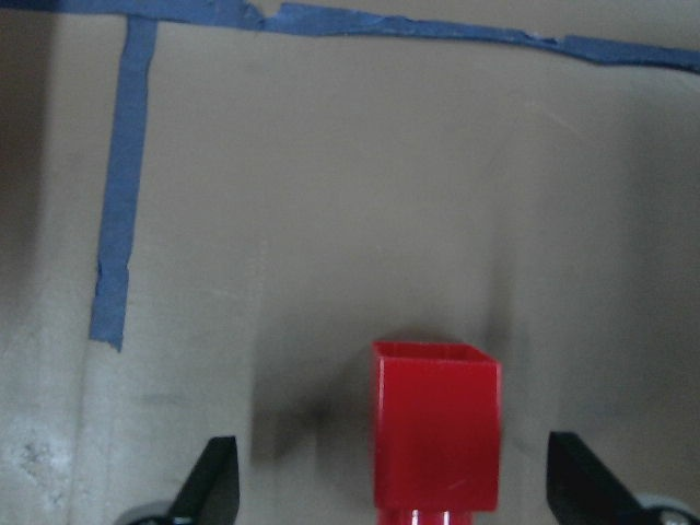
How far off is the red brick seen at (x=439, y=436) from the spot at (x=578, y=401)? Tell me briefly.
Roughly 6.1 cm.
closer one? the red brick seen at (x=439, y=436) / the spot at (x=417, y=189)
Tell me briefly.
The red brick seen at (x=439, y=436) is the nearer one.
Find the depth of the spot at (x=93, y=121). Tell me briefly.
I'd say 15.9 cm.
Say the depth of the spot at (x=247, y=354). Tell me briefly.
It's 15.9 cm away.
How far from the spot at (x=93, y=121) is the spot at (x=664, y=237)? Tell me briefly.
Around 18.6 cm, point to point.
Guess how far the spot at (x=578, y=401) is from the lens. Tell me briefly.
Maybe 16.2 cm.
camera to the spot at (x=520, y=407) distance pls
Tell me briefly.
Close to 16.2 cm.
